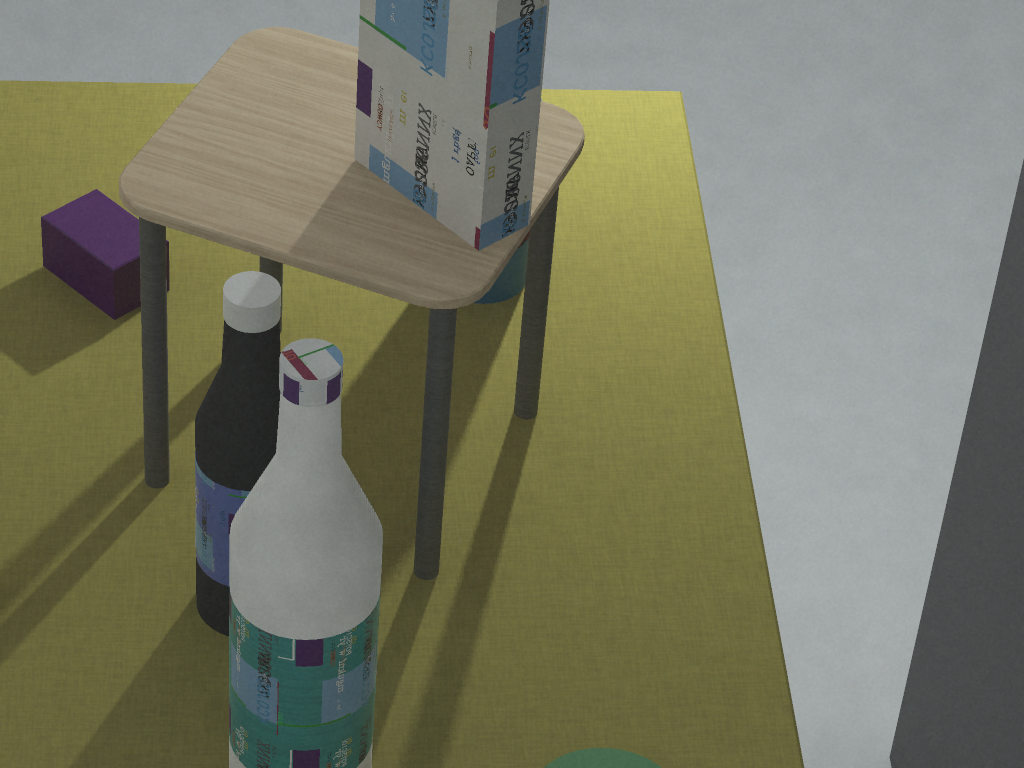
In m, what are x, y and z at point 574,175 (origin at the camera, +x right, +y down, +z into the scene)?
(0.042, -0.142, 2.012)

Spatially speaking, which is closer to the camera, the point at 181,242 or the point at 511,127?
the point at 511,127

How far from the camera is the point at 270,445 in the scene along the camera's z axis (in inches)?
62.08

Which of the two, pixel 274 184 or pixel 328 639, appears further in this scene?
pixel 274 184

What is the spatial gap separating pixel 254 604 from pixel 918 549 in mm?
1438

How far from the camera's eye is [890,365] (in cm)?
300.2

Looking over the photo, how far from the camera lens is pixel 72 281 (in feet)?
6.176

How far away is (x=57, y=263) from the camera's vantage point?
1886mm

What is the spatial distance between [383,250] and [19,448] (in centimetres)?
31.2

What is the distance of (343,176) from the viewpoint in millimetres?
1634

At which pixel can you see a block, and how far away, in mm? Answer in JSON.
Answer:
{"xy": [96, 252], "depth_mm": 1851}

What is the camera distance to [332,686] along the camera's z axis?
4.893 feet

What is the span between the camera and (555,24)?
11.223 feet

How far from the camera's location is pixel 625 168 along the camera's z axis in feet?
6.632

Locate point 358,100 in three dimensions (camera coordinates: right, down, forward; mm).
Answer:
(-84, -155, 1618)

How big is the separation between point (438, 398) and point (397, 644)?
0.151 meters

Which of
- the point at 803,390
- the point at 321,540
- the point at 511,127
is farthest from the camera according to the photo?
the point at 803,390

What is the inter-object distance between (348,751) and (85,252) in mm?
459
